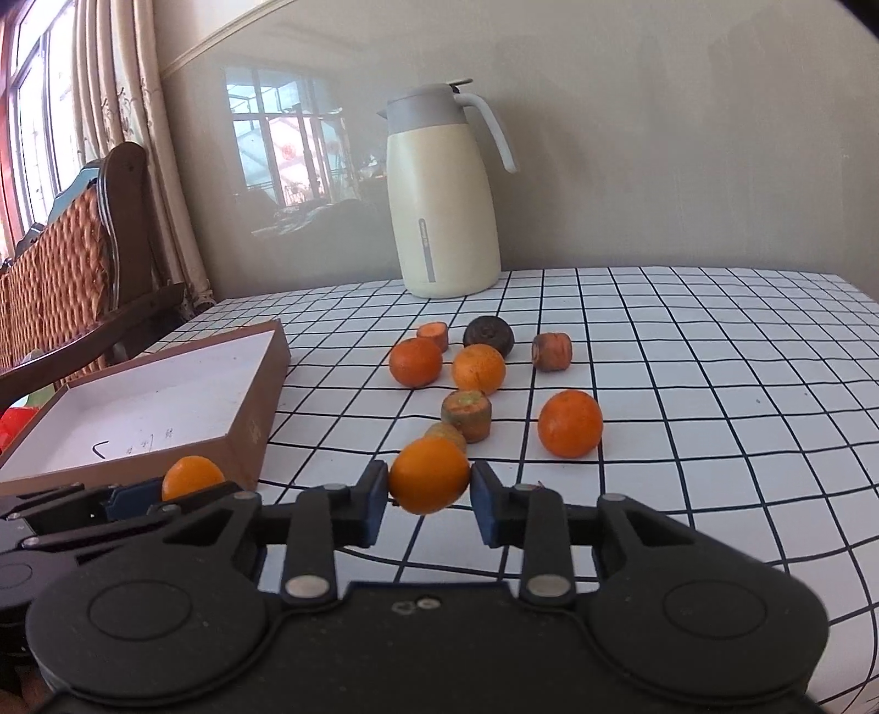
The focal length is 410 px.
Suppose someone insists the cream thermos jug at (438, 179) is not closer to the camera than the orange at (428, 477). Are they wrong or right?

right

The box at (206, 397) would fall on which page of a book spread, right or left, if the image is printed mirrored?

right

Which side edge, left or right, would the box at (206, 397) leave the frame through if it took the shortest horizontal path out?

left

